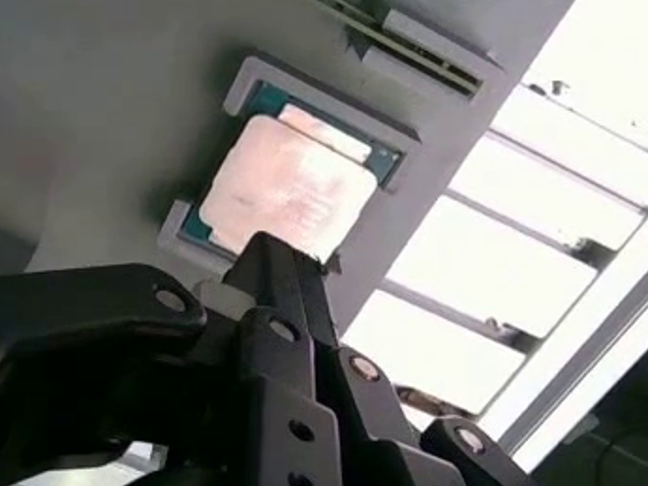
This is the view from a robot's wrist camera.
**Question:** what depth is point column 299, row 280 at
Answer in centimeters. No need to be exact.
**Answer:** 15

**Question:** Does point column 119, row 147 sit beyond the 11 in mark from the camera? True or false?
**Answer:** False

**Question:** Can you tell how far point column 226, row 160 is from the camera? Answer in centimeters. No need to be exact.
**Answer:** 22

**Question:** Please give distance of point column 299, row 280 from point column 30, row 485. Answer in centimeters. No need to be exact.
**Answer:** 21

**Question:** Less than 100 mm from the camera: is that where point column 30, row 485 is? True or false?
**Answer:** False

